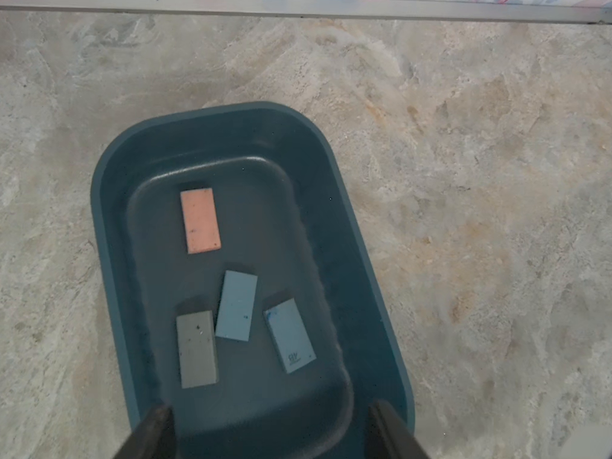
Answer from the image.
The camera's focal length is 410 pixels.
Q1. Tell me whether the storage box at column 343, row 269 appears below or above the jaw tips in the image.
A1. Above.

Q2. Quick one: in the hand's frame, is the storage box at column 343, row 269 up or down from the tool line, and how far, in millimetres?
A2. 96mm down.

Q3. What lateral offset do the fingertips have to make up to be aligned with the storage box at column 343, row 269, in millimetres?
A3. 51mm right.

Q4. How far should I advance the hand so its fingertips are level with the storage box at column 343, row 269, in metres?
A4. 0.18m.

